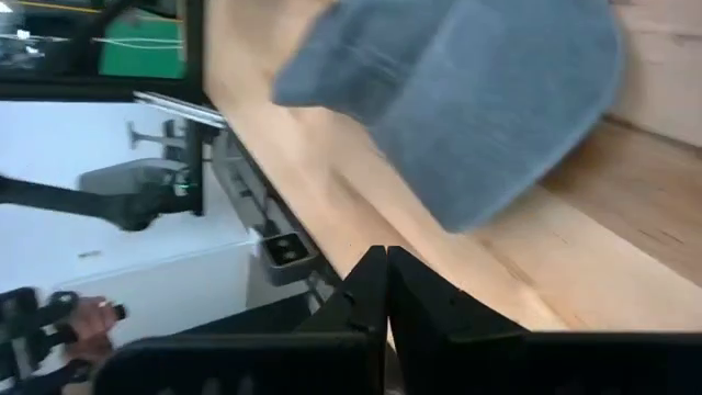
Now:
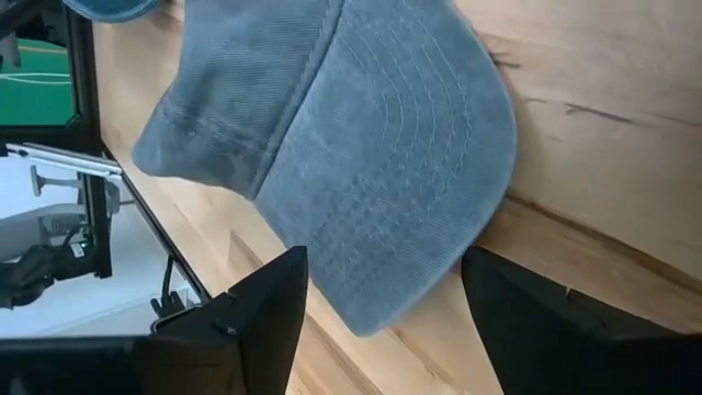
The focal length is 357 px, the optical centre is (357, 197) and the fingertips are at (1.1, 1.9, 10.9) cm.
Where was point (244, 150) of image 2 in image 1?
[384, 75]
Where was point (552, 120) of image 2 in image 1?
[658, 48]
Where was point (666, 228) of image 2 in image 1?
out of view
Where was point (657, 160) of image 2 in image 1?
out of view
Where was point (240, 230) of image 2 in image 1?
[340, 164]
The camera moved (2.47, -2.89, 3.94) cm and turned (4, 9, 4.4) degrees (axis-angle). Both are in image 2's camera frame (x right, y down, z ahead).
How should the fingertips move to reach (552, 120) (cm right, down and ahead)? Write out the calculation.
Same point in image 1: (658, 48)
Lens distortion: small
With the camera's turn undone = (658, 48) rotated by (-4, -9, -4.4) degrees = (557, 73)
Disparity in y = 73 − 120 = -47 px
Pixels from centre = 73 − 197 = -124 px
Depth = (focal length × move down − pixels from centre × move ahead) ÷ disparity = (357 × (-2.89) − (-124) × 3.94) ÷ (-47) = (-1031.73 − (-488.56)) ÷ (-47) = -543.17 ÷ (-47) = 11.6 cm
Right of the camera = (x − centre x) × depth ÷ focal length = (552 − 357) × 11.6 ÷ 357 = 6.3 cm
Down from the camera = (y − centre y) × depth ÷ focal length = (120 − 197) × 11.6 ÷ 357 = -2.5 cm
From the fingertips = (right, down, depth) − fingertips = (6.3, -2.5, 11.6) − (1.1, 1.9, 10.9) = (5.2, -4.4, 0.7) cm
Between the fingers? no
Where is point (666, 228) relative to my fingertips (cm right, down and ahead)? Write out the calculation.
Same point in image 1: out of view, so can't triangulate
Depth ≈ 9.5 cm
Right of the camera ≈ 8.4 cm
Down from the camera ≈ 0.8 cm
From the fingertips = (right, down, depth) − fingertips = (8.4, 0.8, 9.5) − (1.1, 1.9, 10.9) = (7.3, -1.1, -1.4) cm
Between the fingers? no
